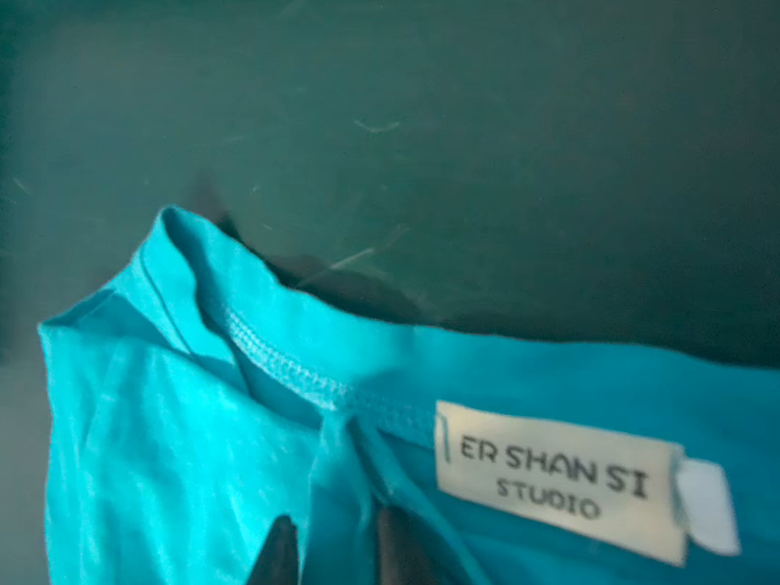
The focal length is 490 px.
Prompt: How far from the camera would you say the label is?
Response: The label sits about 3.2 inches away.

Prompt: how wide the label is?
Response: It measures about 0.6 inches.

